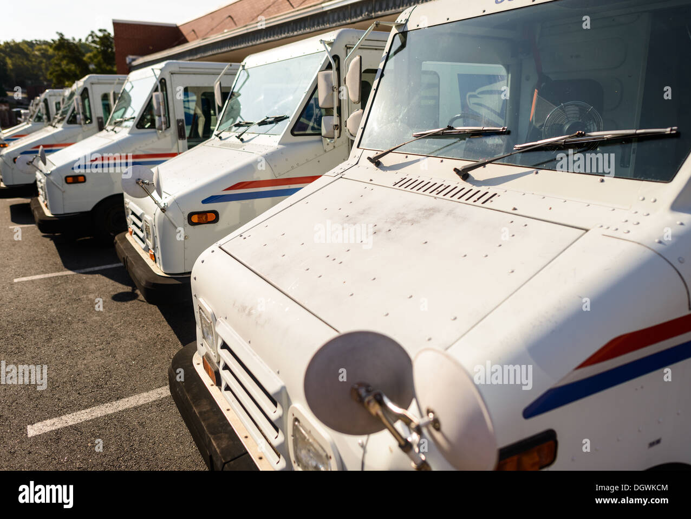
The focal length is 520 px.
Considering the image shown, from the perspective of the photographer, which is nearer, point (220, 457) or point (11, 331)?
point (220, 457)

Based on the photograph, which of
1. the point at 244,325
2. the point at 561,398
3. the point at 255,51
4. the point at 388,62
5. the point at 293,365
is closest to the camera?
the point at 561,398

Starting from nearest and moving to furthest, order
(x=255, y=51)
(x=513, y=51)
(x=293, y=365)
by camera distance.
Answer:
(x=293, y=365) → (x=513, y=51) → (x=255, y=51)

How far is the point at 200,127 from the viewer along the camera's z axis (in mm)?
7402

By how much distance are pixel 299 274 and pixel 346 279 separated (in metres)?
0.25

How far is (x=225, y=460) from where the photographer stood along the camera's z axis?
6.93 ft

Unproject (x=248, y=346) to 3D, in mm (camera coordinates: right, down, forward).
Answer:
(-404, 363, 2149)

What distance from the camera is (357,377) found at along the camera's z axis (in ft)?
4.56

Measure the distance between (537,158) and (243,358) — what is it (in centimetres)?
154

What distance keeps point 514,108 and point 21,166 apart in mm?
7909

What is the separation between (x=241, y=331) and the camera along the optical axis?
2.22 metres

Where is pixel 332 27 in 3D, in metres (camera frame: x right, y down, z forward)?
(-0.25, -4.47, 9.99)

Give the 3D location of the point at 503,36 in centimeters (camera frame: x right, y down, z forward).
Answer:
(82, -115, 268)

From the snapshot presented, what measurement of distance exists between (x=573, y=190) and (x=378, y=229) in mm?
825

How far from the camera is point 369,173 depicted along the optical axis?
9.80 ft

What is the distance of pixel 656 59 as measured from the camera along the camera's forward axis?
2.10 meters

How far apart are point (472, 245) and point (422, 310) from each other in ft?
1.33

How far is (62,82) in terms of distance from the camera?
32.1m

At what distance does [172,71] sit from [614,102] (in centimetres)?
644

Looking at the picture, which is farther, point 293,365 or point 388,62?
point 388,62

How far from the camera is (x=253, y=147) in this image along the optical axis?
4973 millimetres

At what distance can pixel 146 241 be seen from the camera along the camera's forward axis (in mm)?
4809

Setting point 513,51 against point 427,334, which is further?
point 513,51
